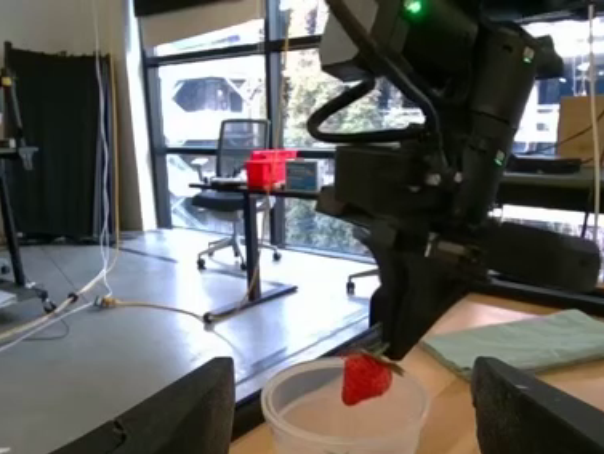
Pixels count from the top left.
the small red strawberry at (x=366, y=371) est. width (millimetres) = 32
sensor-to-small red strawberry at (x=366, y=371) distance (millimetres) = 340
